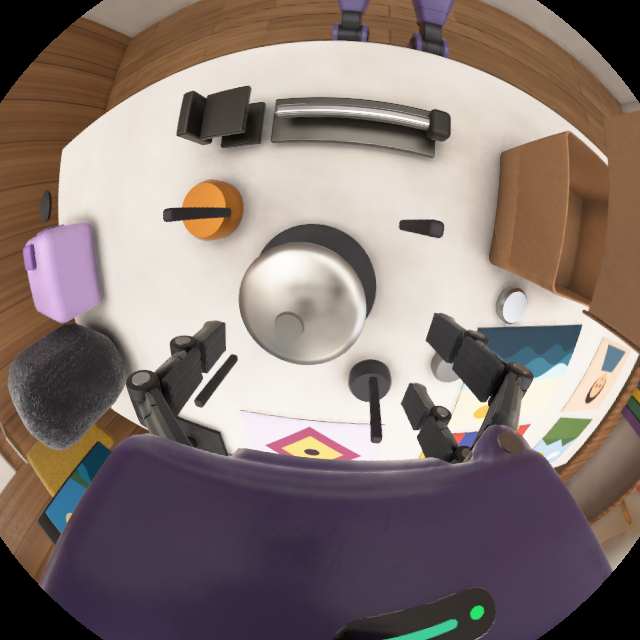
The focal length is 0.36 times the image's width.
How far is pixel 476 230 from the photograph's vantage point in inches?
8.58

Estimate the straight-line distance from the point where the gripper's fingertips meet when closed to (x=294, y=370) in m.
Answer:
0.199

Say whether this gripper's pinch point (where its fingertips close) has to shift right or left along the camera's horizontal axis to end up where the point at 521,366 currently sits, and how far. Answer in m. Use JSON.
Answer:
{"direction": "right", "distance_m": 0.084}

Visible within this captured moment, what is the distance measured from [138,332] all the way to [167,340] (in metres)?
0.086

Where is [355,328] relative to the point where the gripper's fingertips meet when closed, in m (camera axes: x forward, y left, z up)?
(0.059, -0.028, 0.012)

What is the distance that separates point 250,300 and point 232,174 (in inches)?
6.54

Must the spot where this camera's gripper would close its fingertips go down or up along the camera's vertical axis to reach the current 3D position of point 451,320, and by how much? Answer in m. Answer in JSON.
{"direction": "up", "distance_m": 0.019}

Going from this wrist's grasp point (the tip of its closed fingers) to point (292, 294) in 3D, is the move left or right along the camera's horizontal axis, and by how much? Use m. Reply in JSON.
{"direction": "left", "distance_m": 0.027}

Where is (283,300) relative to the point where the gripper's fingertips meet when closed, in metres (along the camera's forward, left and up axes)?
(0.057, 0.035, 0.037)

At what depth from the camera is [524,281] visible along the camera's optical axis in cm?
22.8

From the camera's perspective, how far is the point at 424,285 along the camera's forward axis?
0.841 ft

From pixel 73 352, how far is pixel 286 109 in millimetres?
515

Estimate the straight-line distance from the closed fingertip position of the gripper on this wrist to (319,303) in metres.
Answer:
0.063

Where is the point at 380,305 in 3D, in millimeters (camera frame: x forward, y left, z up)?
(275, -73, 18)

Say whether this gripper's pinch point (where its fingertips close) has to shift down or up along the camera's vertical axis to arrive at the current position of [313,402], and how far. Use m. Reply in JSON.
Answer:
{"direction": "down", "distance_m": 0.111}

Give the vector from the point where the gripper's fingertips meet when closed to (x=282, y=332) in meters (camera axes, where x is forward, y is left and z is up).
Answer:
(0.032, 0.032, 0.010)

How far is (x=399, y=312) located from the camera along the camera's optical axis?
0.902ft

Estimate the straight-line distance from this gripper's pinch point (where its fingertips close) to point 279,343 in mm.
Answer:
87

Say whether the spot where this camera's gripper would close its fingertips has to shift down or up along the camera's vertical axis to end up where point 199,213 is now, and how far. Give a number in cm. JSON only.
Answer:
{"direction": "up", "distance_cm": 10.4}

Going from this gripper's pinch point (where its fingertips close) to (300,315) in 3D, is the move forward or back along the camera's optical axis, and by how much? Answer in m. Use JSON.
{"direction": "forward", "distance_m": 0.061}
